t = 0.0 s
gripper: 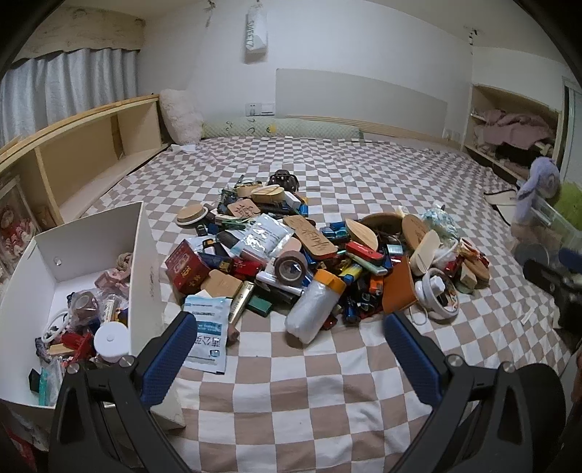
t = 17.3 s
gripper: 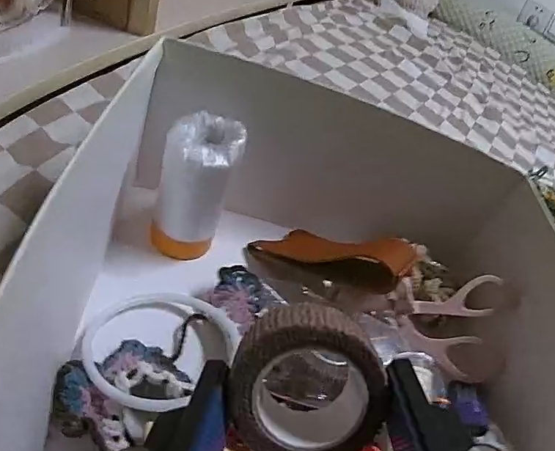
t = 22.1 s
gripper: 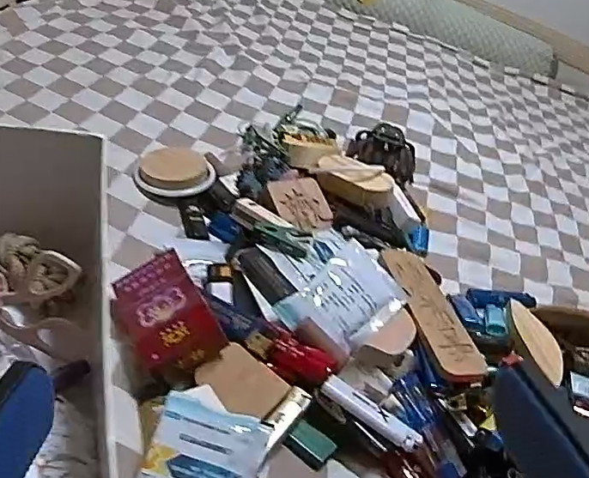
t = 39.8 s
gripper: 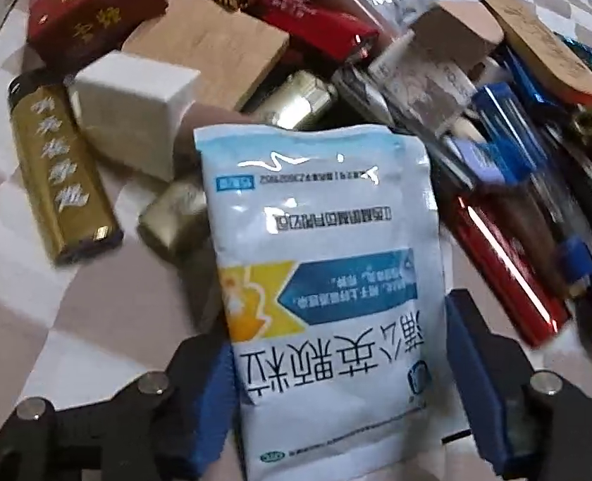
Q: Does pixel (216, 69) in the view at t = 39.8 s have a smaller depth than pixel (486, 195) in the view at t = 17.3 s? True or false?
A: true
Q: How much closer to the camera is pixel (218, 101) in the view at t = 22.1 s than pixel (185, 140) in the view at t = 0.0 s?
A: 25.6 centimetres
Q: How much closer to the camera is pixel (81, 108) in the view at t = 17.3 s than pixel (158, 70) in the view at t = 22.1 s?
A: 31.8 centimetres
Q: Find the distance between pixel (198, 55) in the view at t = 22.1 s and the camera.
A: 74.1 centimetres
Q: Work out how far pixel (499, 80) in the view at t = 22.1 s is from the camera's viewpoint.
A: 103.7 centimetres
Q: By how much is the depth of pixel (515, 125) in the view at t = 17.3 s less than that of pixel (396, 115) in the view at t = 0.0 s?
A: 39.6 centimetres
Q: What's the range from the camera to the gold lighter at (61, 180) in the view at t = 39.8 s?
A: 12.1 centimetres
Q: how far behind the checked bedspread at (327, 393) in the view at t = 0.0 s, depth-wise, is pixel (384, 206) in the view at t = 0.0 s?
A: 34.5 centimetres
